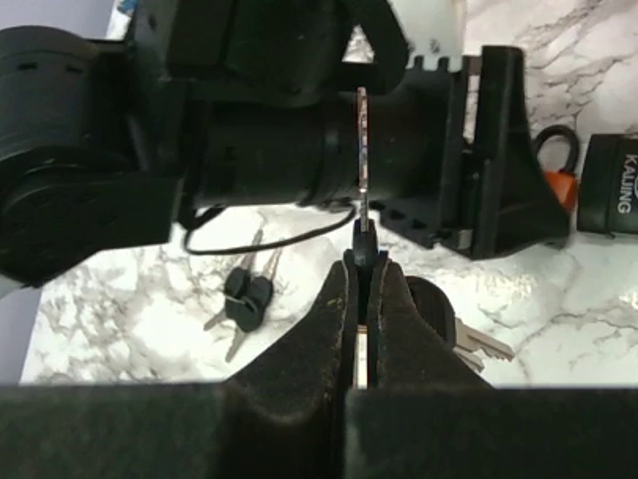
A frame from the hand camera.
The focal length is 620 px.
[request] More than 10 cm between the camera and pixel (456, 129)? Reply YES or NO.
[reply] YES
